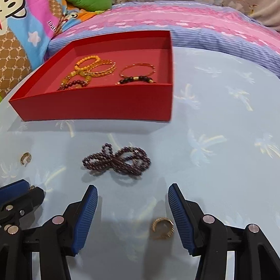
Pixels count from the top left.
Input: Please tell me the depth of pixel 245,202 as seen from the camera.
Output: That's 11.7 cm.
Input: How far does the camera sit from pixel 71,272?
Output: Somewhere near 9.4 cm.
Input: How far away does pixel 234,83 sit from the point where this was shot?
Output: Roughly 22.5 cm from the viewpoint.
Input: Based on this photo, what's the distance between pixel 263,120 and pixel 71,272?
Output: 28.0 cm
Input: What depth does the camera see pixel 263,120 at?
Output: The depth is 17.3 cm.
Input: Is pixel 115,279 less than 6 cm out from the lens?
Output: no
